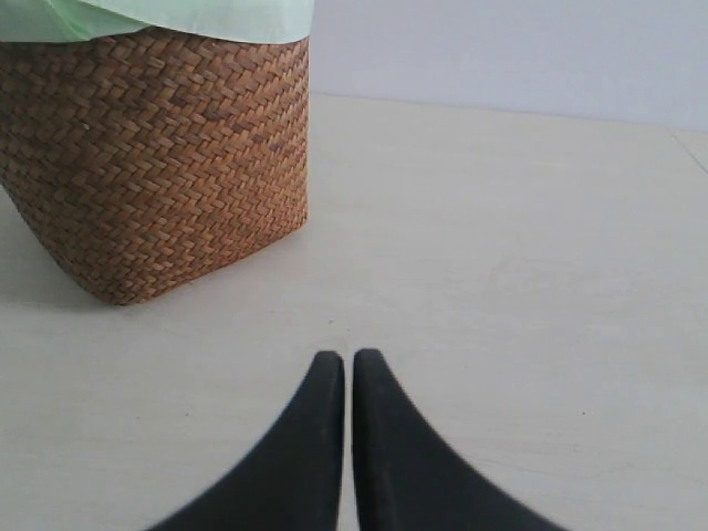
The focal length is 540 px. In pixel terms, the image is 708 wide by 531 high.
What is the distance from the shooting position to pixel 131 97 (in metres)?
0.271

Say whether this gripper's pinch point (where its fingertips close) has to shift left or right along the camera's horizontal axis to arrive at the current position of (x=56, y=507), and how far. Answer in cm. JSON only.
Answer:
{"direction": "left", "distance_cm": 13.2}

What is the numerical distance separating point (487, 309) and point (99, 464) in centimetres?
25.3

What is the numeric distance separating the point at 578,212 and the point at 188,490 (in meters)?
0.388

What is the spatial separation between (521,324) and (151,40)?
284 millimetres

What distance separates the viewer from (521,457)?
0.969ft

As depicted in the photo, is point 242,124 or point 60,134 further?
point 242,124

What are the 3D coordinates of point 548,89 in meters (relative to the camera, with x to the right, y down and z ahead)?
(0.231, -0.183, 0.650)

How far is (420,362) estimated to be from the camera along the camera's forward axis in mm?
340

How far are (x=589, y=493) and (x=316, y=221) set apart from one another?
0.269 m

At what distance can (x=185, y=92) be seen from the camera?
28.7cm

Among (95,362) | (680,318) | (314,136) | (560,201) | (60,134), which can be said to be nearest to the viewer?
(60,134)

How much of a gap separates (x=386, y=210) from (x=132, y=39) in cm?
26.1

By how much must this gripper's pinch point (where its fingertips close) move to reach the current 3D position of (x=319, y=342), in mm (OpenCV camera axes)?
(-21, 31, 224)

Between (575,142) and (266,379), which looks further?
(575,142)

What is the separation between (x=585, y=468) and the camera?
29.5cm

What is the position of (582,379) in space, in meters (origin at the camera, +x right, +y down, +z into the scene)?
(0.143, 0.085, 0.343)

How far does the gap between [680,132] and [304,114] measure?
0.504 m

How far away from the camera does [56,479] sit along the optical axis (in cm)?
25.7

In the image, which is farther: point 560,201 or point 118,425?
point 560,201

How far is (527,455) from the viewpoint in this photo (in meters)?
0.297

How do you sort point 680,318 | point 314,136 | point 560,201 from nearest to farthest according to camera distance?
point 680,318, point 560,201, point 314,136

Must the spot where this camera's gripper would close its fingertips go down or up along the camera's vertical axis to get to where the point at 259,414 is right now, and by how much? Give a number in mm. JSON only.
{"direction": "down", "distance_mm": 61}

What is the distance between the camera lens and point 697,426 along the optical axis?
32.4 cm

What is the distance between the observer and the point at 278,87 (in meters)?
0.338

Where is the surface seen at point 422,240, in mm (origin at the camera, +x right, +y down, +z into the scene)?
(56, -2, 441)

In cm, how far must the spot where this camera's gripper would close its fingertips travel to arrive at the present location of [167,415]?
20.7
